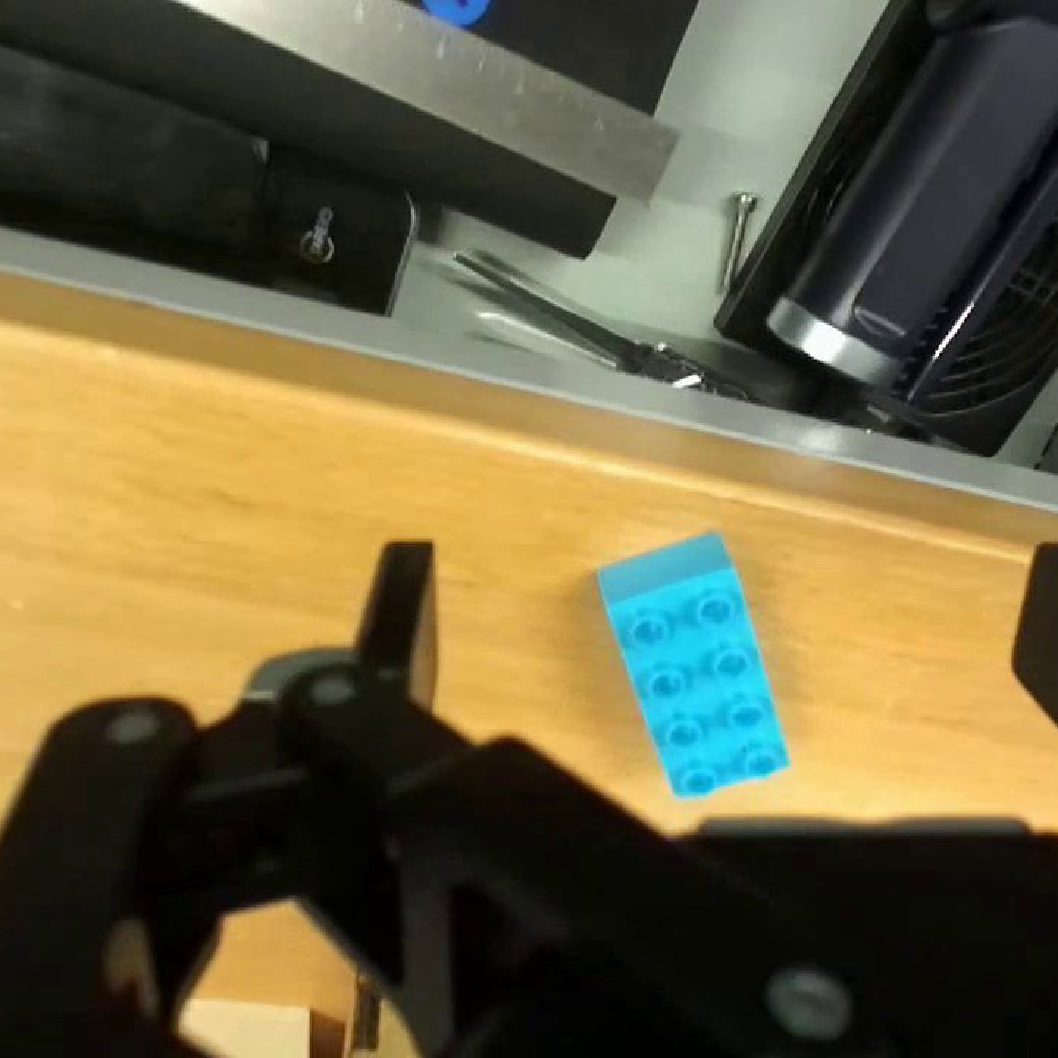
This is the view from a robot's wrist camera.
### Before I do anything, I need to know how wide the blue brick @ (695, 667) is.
The blue brick @ (695, 667): about 3.3 cm.

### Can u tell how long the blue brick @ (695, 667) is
I'd put the blue brick @ (695, 667) at 6.8 cm.

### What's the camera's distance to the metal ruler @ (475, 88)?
That's 33.5 cm.

